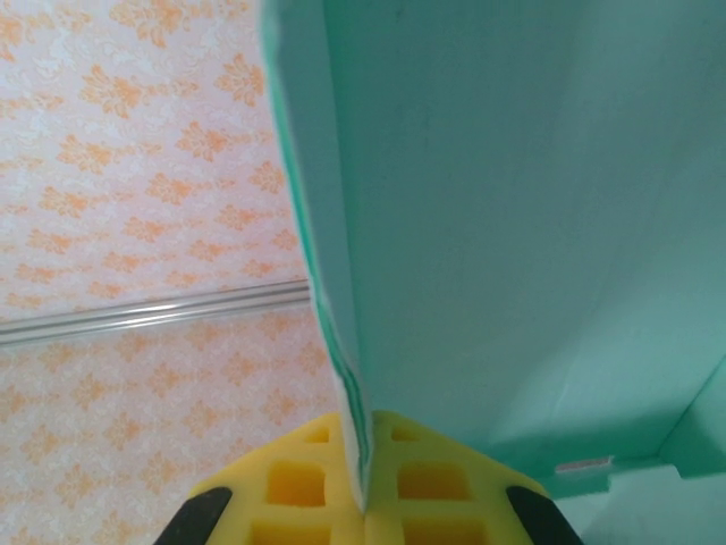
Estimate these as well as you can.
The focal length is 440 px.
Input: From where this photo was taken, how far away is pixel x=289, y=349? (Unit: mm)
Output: approximately 757 mm
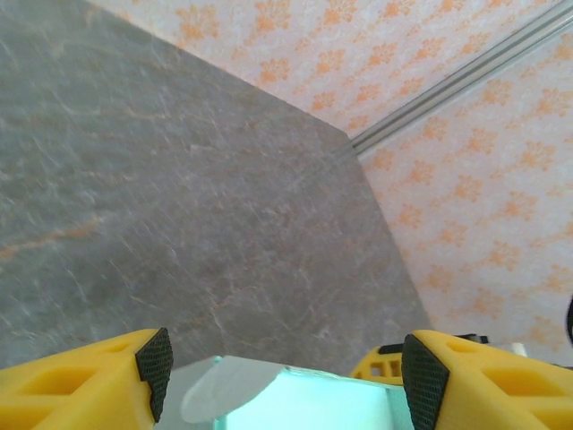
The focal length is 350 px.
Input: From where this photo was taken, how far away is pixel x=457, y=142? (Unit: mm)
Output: approximately 703 mm
